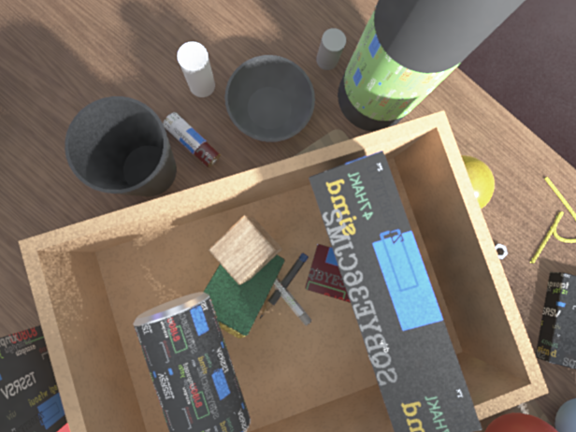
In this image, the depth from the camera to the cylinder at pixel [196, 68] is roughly forty centimetres.
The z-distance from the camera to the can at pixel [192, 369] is thirty-two centimetres.
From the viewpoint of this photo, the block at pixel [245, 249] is thirty-six centimetres away.
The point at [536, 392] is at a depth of thirty-four centimetres.
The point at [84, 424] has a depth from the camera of thirty-two centimetres.
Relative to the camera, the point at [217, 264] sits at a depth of forty-five centimetres.
